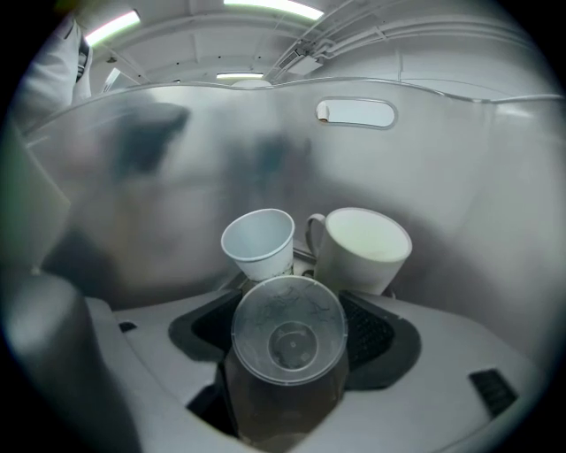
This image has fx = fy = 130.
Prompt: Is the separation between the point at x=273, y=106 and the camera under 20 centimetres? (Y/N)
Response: N

